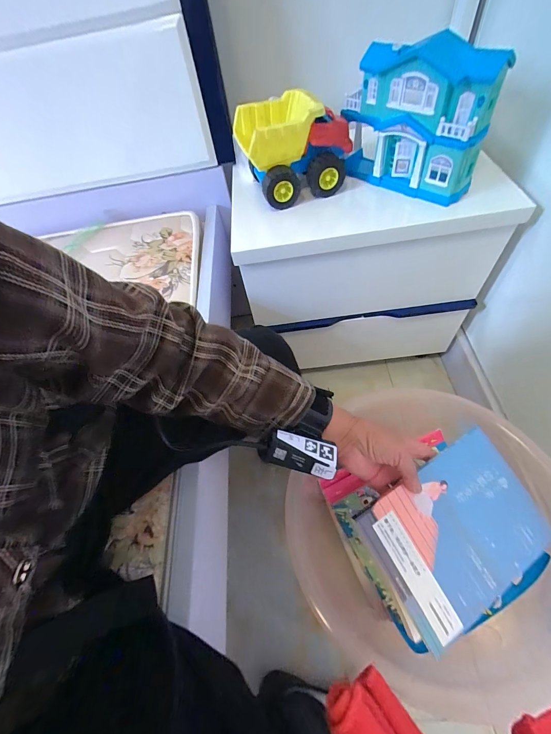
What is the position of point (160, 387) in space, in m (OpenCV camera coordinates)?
(-0.100, 0.017, 0.268)

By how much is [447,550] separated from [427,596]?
52mm

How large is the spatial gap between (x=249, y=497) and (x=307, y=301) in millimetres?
491

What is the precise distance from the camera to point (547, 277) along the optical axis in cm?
64.9

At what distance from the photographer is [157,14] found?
54.7 centimetres

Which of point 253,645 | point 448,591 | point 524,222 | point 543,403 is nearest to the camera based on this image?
point 448,591

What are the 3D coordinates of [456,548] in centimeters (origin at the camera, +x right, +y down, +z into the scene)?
(19.7, 19.7, 33.9)

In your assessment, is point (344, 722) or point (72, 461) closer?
point (344, 722)

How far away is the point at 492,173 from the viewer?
0.564m

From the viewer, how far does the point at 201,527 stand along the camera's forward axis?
1.266ft

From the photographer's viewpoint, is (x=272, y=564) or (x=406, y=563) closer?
(x=406, y=563)

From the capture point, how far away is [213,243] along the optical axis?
868mm

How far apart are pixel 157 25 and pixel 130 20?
0.065 metres

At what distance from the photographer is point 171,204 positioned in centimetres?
77.7

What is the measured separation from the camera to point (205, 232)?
834mm

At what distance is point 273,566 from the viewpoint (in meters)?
0.689

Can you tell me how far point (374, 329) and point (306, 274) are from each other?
0.253 m

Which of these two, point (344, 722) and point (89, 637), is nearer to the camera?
point (344, 722)

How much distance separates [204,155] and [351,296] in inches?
17.93

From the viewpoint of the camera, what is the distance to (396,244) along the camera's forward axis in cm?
55.0

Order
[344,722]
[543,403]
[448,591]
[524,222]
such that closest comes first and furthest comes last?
[344,722] → [448,591] → [524,222] → [543,403]

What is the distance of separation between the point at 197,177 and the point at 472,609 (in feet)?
2.920

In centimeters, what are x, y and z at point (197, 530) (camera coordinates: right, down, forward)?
(-9.7, 20.3, 38.3)
